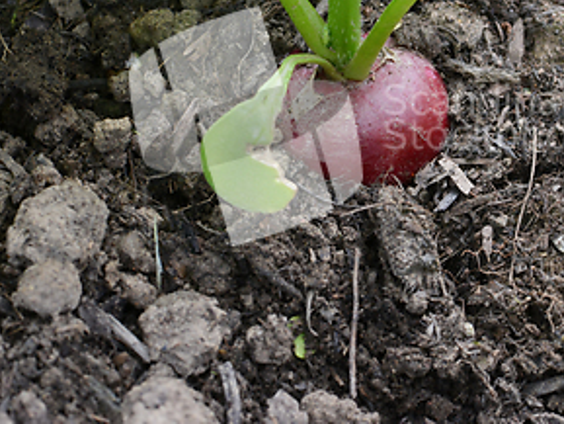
### Tell me how far it is between the red radish at 377,118 and the green leaf at 250,149.
3.0cm

### Estimate the camera's range to the point at 203,43.
19.9cm

### Straight-line distance, the small stone at 59,225 to the dry twig at 523,204?
8.3cm

### Guess how far the dry twig at 523,204 is from the lens.
19.0cm

### In terms of distance to the camera, which is greater: the green leaf at 250,149 or the point at 434,194?
The point at 434,194

